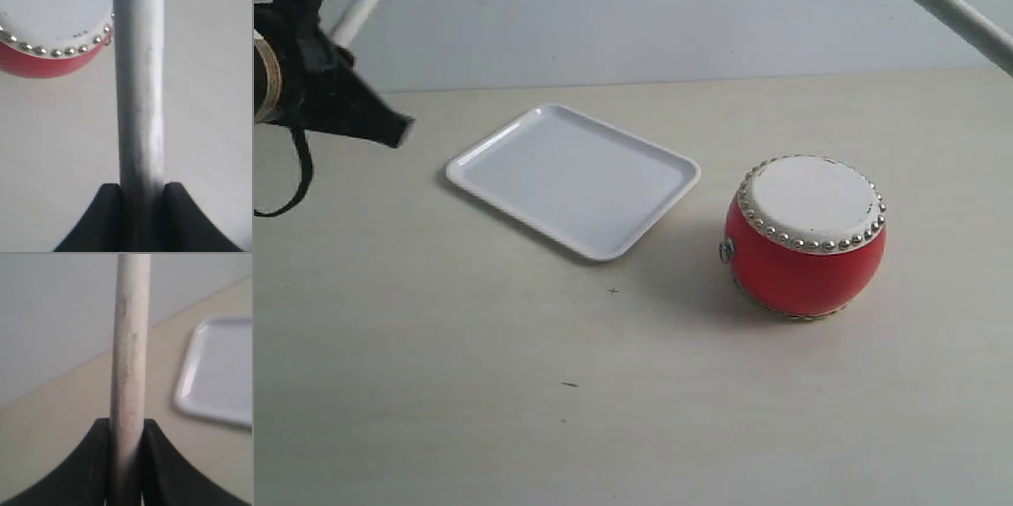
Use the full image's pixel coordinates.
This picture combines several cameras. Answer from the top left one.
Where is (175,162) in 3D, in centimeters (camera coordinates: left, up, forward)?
(-6.5, -4.7, 46.5)

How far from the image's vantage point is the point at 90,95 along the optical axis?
41.9cm

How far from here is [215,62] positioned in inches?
19.82

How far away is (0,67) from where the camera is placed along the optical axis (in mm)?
312

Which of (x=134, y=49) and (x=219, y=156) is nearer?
(x=134, y=49)

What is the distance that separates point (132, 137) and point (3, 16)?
222 millimetres

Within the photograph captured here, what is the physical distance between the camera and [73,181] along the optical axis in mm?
403

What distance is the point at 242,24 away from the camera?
0.530 metres

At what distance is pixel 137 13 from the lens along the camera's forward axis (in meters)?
0.092

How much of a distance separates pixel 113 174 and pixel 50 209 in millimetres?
81

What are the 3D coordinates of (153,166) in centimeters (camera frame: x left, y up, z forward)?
(-0.8, -1.2, 10.4)

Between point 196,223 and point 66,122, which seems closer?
point 196,223

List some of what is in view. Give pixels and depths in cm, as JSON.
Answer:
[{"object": "drum", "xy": [32, 9], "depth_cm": 29.0}]

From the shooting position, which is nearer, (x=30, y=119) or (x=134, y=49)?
(x=134, y=49)

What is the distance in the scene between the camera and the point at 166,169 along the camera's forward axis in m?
0.460

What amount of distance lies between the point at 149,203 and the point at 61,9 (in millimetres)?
237

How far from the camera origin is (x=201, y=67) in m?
0.492
